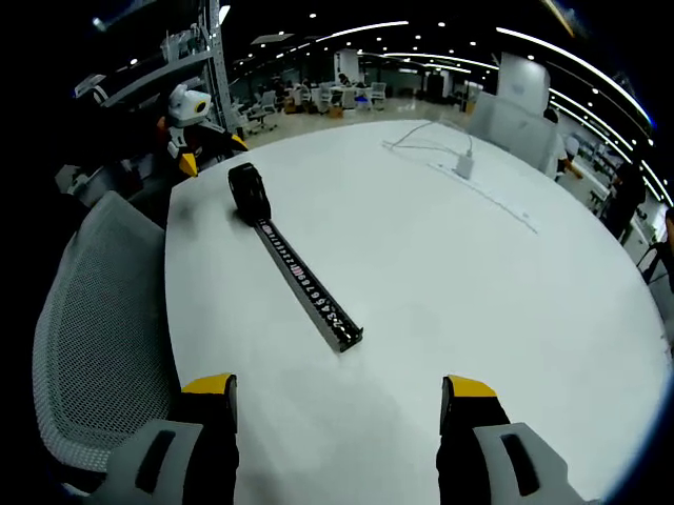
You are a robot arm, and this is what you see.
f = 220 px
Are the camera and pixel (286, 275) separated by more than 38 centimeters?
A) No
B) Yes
A
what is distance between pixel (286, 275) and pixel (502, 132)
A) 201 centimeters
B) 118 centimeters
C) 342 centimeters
B
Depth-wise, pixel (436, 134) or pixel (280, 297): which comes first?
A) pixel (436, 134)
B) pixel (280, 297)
B
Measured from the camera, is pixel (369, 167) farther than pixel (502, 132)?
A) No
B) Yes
A
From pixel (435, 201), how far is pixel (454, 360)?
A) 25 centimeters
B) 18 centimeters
A
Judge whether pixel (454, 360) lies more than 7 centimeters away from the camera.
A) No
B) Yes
B
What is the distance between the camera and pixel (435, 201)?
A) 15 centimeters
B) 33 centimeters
B
